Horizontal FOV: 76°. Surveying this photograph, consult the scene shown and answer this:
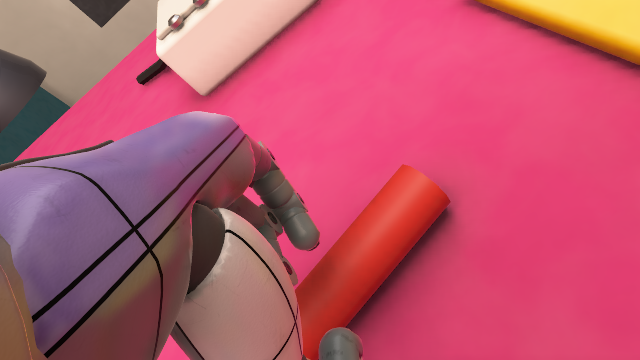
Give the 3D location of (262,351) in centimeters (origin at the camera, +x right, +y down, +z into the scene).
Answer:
(-1.3, 3.9, 9.3)

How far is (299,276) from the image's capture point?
25.3 centimetres

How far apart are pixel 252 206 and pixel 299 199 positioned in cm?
2.8

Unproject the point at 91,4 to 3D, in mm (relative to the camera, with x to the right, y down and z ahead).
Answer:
(-636, -488, 1145)

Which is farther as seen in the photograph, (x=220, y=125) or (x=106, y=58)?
(x=106, y=58)

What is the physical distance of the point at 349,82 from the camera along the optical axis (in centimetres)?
33.4

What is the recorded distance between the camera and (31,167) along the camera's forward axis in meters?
0.07

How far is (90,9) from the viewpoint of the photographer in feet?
3.78

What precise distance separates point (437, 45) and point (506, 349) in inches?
8.29

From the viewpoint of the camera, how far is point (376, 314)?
8.25 inches

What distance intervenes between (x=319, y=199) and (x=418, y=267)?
91mm

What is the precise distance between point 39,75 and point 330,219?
138.2 centimetres

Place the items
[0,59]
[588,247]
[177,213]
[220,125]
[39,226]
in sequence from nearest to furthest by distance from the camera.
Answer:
[39,226]
[177,213]
[220,125]
[588,247]
[0,59]

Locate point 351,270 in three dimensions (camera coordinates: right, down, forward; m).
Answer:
(0.015, 0.044, 0.198)

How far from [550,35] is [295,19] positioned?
0.28 metres

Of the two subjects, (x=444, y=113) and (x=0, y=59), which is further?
(x=0, y=59)

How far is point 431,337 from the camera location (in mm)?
188

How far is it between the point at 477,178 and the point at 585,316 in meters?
0.08

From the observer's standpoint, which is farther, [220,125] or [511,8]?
[511,8]

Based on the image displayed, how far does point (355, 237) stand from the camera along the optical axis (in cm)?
20.3

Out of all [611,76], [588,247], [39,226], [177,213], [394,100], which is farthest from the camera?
[394,100]

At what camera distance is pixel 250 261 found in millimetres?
90

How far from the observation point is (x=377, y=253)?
0.20m
